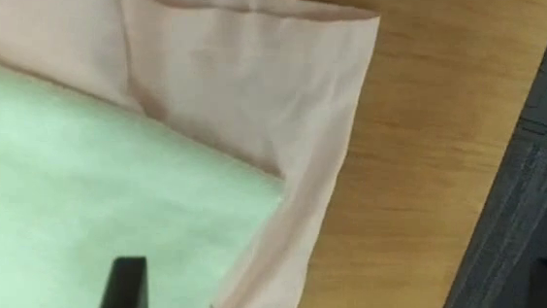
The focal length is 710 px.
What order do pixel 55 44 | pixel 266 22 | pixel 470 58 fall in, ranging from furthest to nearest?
pixel 470 58 → pixel 266 22 → pixel 55 44

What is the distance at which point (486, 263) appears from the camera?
1.533 meters

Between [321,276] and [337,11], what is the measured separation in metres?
0.137

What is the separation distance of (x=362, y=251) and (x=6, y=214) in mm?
182

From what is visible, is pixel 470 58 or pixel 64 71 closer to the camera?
pixel 64 71

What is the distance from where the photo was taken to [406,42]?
0.334m

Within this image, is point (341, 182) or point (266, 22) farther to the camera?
point (341, 182)

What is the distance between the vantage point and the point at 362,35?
0.320 meters

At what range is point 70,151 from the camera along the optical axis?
27.6cm

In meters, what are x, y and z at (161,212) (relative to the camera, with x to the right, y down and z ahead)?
(-0.049, 0.025, 0.305)

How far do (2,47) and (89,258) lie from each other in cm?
9.7

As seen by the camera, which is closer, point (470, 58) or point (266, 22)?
point (266, 22)

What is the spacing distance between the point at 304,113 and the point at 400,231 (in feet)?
0.299

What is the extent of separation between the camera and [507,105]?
366mm

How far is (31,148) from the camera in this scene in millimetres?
270

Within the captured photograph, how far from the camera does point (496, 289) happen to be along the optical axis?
1.568m

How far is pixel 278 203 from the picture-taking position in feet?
1.084

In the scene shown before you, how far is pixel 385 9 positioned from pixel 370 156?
0.234 feet

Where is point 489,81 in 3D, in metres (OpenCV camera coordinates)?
(0.103, -0.035, 0.357)

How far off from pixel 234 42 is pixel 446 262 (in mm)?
177

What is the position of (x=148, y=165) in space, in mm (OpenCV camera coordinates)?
(-52, 5, 292)

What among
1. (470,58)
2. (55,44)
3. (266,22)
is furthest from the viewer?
(470,58)

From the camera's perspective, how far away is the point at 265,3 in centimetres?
30.5
